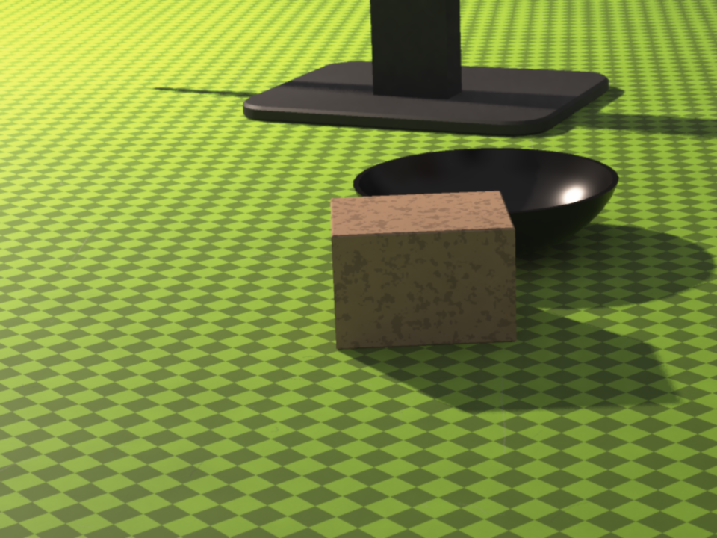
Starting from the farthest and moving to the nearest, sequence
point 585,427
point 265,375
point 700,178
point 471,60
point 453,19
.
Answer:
point 471,60, point 453,19, point 700,178, point 265,375, point 585,427

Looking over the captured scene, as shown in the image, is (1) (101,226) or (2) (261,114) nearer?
(1) (101,226)

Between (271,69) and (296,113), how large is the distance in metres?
0.201

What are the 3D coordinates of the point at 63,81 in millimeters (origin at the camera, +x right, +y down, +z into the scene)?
(-225, -144, 1347)

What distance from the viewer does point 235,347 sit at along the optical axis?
2.475ft

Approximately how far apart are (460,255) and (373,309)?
1.70 inches

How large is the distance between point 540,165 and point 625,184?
0.079m

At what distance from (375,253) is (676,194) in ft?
0.938

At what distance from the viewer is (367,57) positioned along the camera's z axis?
1.394 m

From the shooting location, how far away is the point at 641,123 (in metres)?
1.132

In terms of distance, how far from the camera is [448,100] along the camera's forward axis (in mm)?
1176

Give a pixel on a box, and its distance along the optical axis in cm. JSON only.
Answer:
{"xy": [423, 270], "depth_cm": 73.6}

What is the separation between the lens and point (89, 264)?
0.880m

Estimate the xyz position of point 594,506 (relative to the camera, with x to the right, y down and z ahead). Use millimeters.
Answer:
(79, 79, 590)

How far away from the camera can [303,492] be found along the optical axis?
24.00 inches

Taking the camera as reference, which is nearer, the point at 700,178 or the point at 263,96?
the point at 700,178

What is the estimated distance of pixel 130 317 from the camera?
2.619 ft

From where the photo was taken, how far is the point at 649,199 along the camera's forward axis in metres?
0.956
